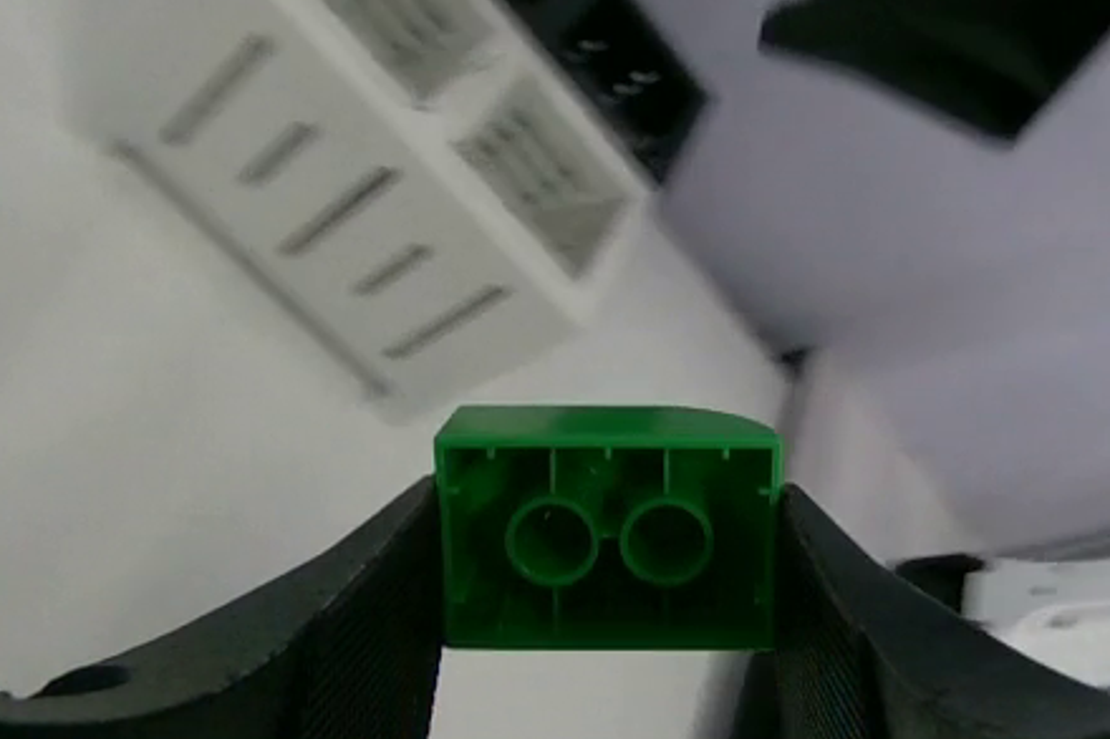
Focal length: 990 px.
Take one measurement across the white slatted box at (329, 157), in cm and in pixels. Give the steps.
True size ≈ 15.4 cm
Edges: (228, 243), (504, 11)
Size in pixels = √((504 - 228)² + (243 - 11)²) = 361 px
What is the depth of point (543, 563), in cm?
13.3
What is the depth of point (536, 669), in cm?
50.3
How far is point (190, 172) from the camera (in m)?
0.385
